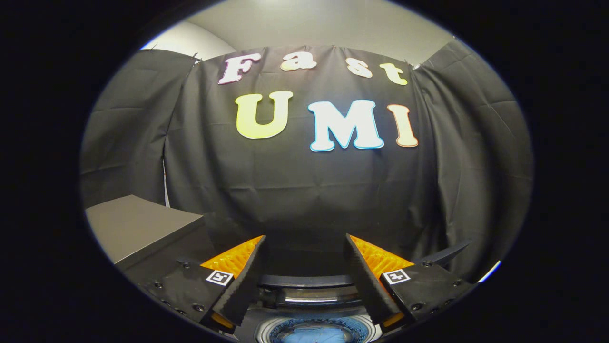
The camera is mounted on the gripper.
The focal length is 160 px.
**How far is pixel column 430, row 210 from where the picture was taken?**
664 millimetres.

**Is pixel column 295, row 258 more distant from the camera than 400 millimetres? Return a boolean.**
True

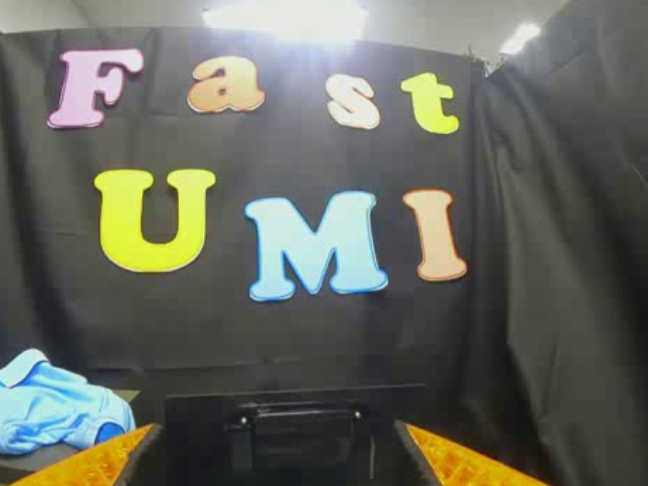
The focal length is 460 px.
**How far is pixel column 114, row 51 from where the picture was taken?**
1237 millimetres.

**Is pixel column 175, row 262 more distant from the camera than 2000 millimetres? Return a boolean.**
False

